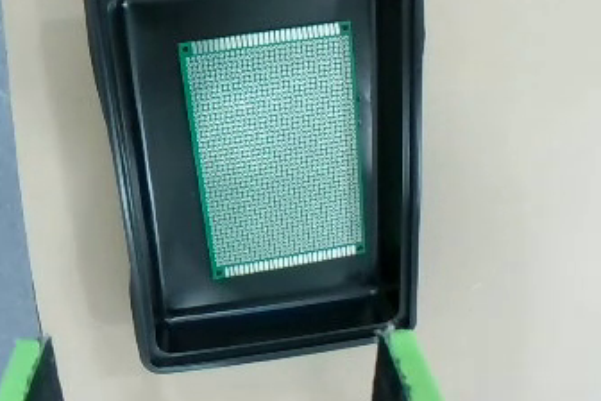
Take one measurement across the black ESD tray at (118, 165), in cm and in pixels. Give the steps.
True size ≈ 13.1 cm
Edges: (116, 173), (420, 139)
Apparent size = √((420 - 116)² + (173 - 139)²) = 306 px
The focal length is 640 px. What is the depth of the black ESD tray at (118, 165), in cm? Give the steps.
Depth = focal length × true size / apparent size = 640 × 13.1 / 306 = 27.4 cm
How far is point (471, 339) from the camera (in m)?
0.35
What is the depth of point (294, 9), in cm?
27.9
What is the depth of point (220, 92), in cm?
28.9
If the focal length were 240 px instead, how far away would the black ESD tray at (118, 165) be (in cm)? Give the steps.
Depth = focal length × true size / apparent size = 240 × 13.1 / 306 = 10.3 cm
